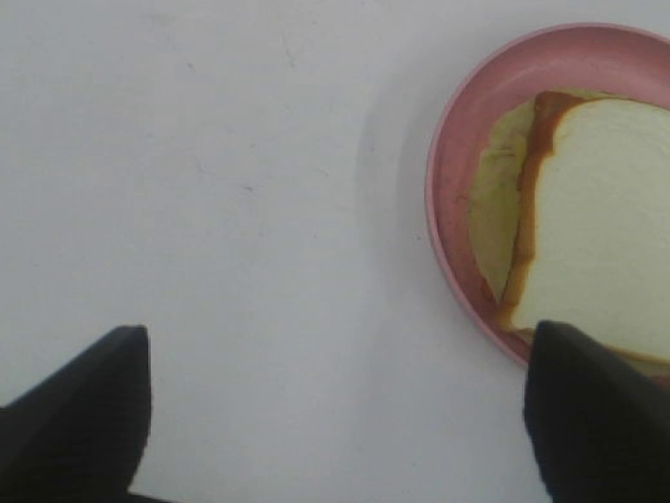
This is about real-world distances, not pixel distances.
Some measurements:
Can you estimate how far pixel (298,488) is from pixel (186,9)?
around 27.0 cm

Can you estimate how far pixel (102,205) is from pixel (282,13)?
around 15.2 cm

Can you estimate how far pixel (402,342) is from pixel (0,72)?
around 26.6 cm

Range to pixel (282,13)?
around 37.4 cm

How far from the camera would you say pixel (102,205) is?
around 34.8 cm

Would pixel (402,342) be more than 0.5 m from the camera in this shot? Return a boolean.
false

